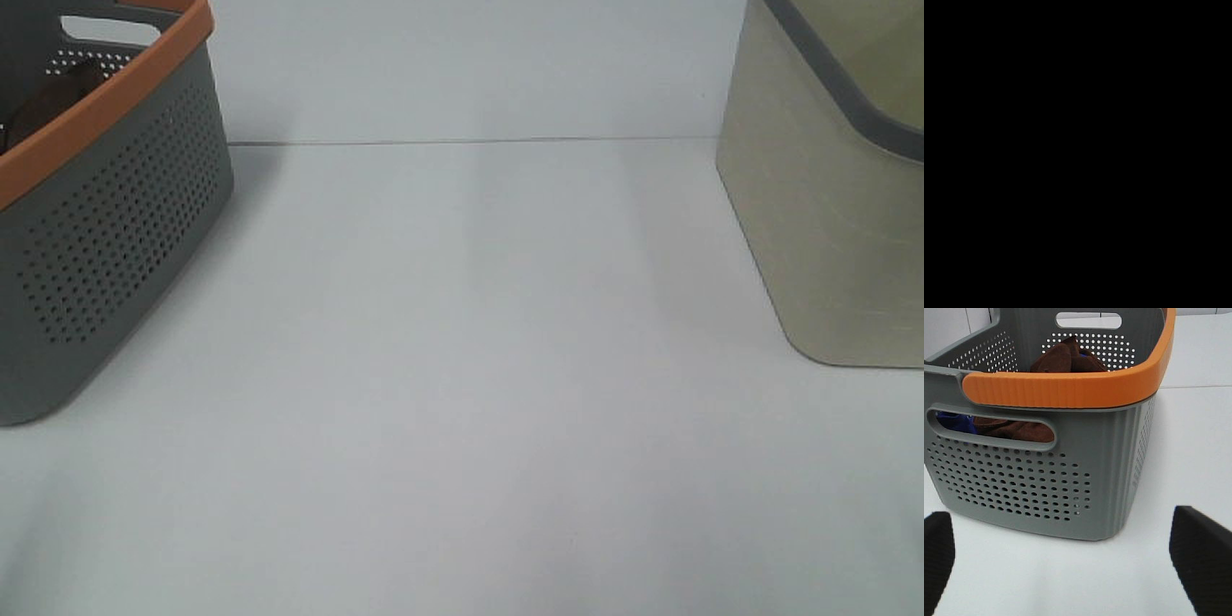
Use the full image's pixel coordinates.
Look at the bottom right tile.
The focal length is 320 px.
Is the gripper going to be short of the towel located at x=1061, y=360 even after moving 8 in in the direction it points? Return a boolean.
True
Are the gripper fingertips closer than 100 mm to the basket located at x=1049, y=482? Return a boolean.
False
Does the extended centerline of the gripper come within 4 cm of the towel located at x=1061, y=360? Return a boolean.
True
